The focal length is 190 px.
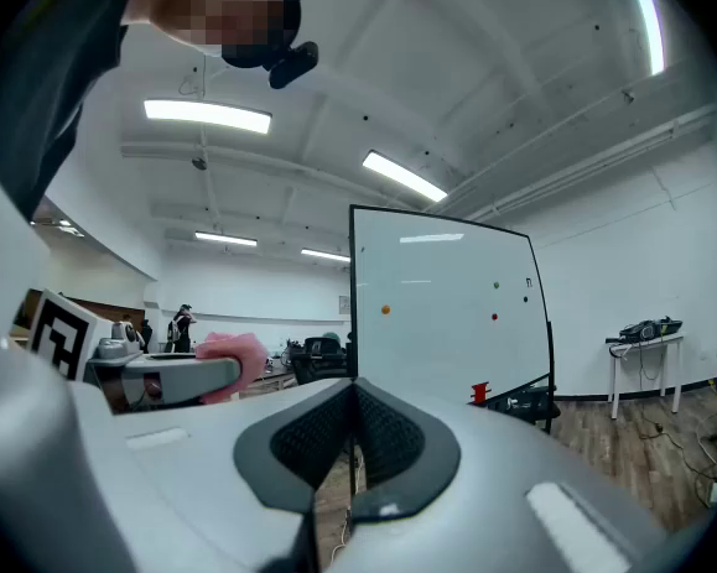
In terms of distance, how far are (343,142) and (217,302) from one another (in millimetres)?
4264

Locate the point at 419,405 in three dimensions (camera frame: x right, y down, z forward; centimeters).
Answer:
(2.8, 5.5, 7.6)

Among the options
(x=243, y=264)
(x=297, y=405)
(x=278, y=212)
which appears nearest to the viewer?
(x=297, y=405)

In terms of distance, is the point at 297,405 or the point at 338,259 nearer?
the point at 297,405

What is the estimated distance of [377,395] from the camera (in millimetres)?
88

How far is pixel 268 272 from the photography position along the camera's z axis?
441.8 centimetres

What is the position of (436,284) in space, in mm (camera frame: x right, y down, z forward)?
(339, -11, 782)

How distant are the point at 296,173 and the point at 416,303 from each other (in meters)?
2.679

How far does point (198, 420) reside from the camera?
0.162 feet

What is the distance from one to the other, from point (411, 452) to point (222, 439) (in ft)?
0.229

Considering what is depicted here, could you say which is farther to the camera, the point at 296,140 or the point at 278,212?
the point at 278,212

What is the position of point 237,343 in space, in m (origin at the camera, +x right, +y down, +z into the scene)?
(-0.118, 0.056, 0.159)

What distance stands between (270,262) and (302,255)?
85.5cm

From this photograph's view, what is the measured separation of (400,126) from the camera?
1.865 meters

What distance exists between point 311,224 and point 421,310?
11.526 feet

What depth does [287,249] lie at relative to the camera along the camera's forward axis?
178.09 inches

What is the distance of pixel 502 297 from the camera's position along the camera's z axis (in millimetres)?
838

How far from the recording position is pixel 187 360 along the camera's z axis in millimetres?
121

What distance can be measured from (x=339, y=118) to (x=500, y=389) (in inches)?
112.92

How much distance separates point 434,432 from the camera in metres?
0.056

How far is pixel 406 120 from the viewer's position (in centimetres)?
177.4

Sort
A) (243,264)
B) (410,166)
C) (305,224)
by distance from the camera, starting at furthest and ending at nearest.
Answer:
1. (243,264)
2. (305,224)
3. (410,166)

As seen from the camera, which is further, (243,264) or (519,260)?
(243,264)
